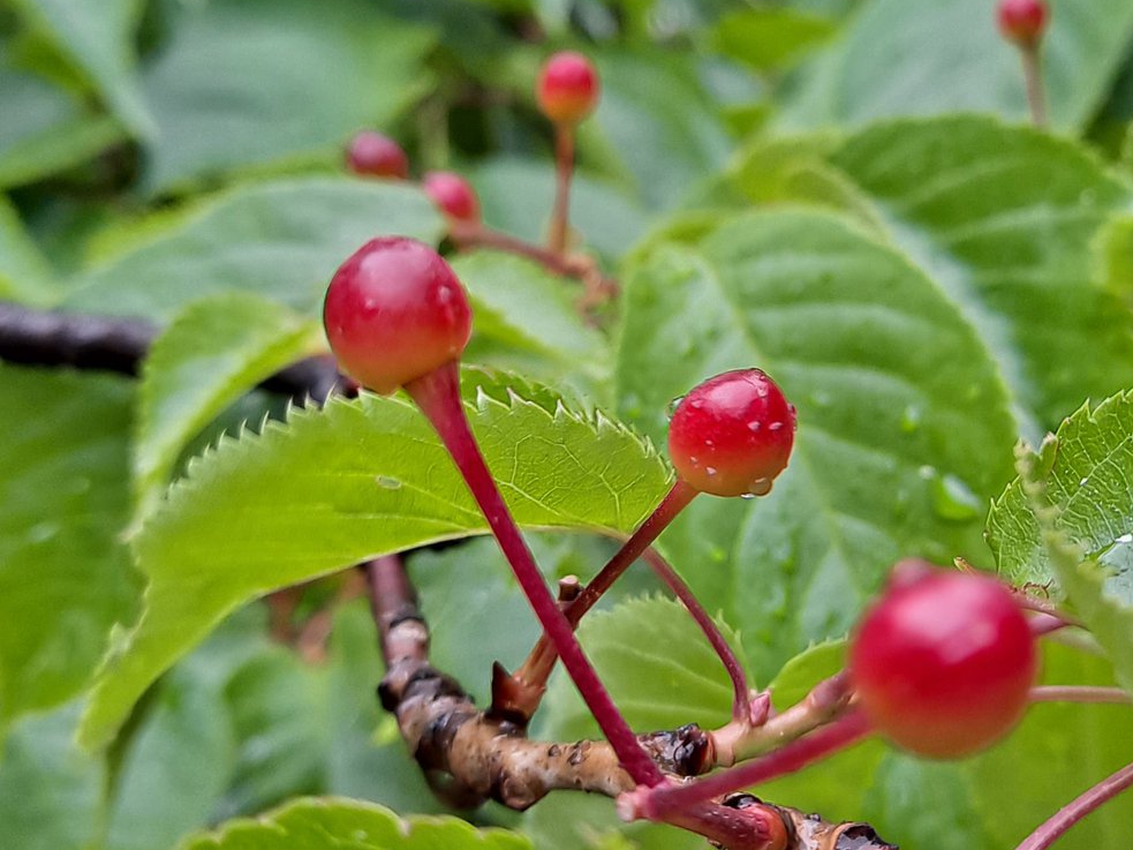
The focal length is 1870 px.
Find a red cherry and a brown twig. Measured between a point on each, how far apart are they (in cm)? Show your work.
Red cherry: at (943, 661), depth ~ 8.3 cm
Brown twig: at (481, 734), depth ~ 11.6 cm
Difference in the image plane ~ 2.7 cm
Depth difference = 11.6 - 8.3 = 3.3 cm
Distance = sqrt(difference in the image plane**2 + depth difference**2) = sqrt(2.7**2 + 3.3**2) = 4.3 cm
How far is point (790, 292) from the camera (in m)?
0.156
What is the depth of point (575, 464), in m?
0.112
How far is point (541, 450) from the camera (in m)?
0.110
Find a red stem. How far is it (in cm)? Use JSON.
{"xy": [526, 563], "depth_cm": 10.0}
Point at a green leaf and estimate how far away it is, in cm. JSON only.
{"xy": [355, 511], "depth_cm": 11.4}
